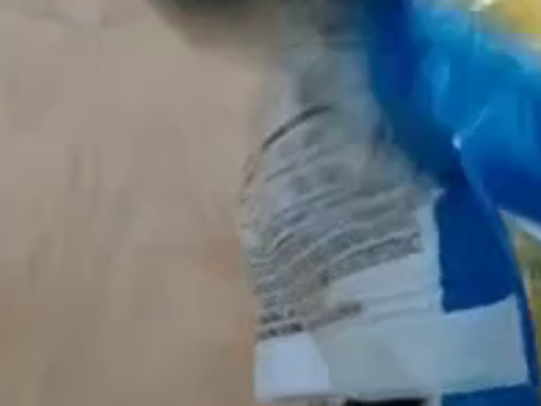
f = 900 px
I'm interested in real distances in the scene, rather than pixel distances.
> What's the distance between the spot at x=396, y=48 and the spot at x=525, y=302?
approx. 2.7 cm
> At what distance from the camera does the spot at x=365, y=283 appear?
approx. 8.9 cm
> What's the depth of the spot at x=396, y=48 in this frame?
approx. 8.5 cm
> Taking depth into account, what's the distance between the spot at x=324, y=172 and the spot at x=528, y=73?
approx. 2.5 cm
> distance camera the spot at x=528, y=73
approx. 8.1 cm
> How much distance separates the camera from the spot at x=525, y=302?
approx. 7.7 cm
> Tell me the distance from the viewpoint to the spot at x=324, y=172.
approx. 9.5 cm
